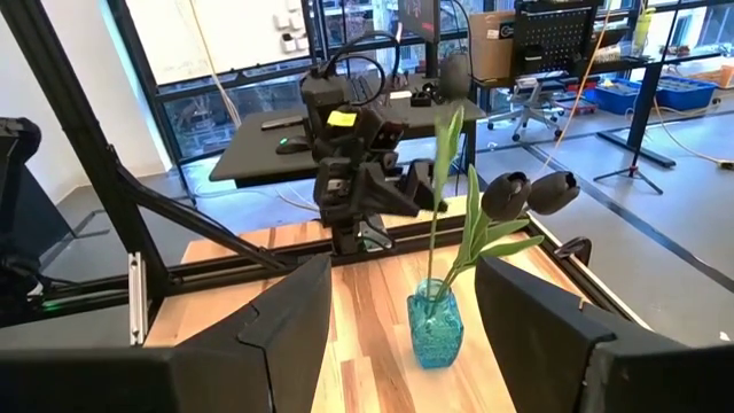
I'd like to know the width of the blue vase.
[a] 3 cm
[b] 13 cm
[c] 2 cm
[d] 6 cm
d

